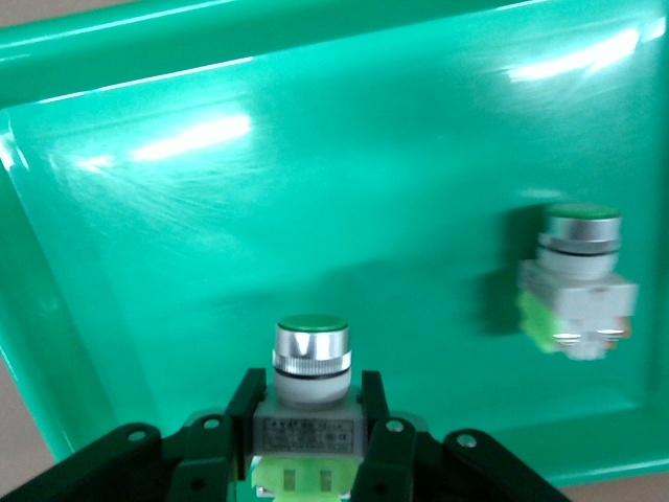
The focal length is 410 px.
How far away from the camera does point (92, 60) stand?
154mm

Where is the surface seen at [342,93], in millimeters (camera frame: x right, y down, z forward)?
(2, -69, 172)

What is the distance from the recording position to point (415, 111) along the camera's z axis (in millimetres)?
175

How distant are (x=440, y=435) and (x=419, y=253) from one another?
11.0 cm

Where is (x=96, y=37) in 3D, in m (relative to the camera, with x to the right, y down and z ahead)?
(-0.086, -0.078, 0.144)

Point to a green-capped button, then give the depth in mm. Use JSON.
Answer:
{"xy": [310, 361], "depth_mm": 133}

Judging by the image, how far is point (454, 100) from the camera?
0.570 ft

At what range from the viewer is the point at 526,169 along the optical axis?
0.601 feet

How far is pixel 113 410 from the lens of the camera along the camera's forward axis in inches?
8.63

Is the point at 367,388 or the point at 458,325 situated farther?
the point at 458,325

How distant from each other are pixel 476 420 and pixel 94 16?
0.834 ft

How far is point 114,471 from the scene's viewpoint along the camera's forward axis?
96 millimetres

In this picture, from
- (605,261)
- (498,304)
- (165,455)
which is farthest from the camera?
(498,304)

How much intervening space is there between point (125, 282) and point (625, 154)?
24.2 centimetres

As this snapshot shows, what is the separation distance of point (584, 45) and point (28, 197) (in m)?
0.252

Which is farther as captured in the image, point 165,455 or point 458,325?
point 458,325

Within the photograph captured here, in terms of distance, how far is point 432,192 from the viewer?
18.6 cm

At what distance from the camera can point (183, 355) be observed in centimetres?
21.0
